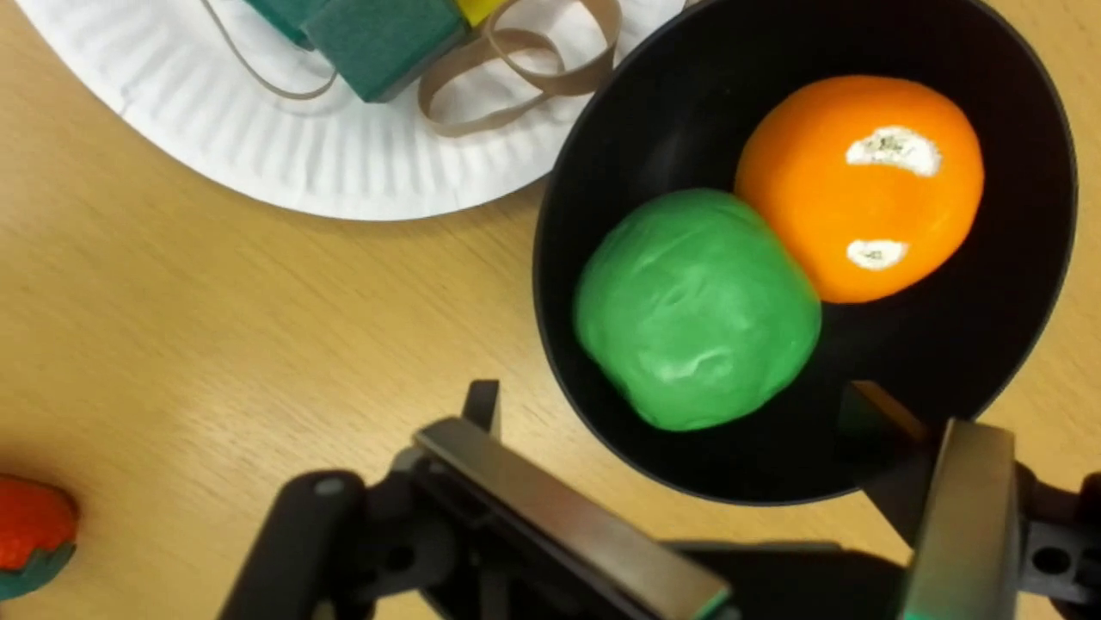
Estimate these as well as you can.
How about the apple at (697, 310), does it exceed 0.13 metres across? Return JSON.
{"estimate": false}
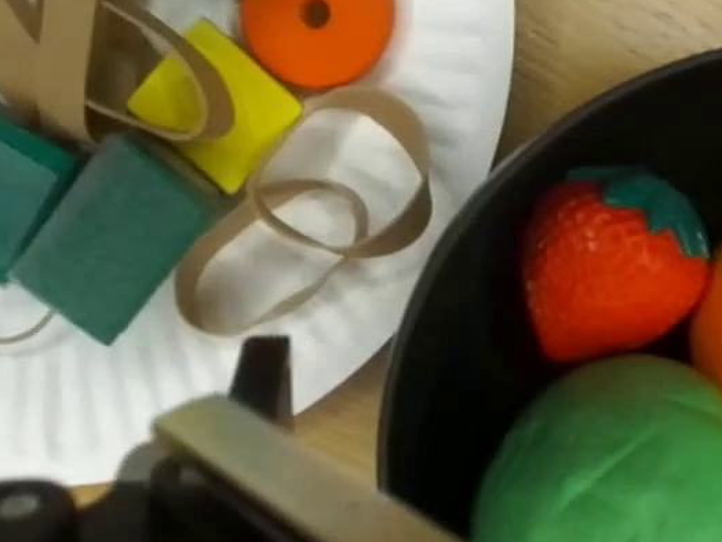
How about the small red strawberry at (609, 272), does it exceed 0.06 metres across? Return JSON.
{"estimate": false}
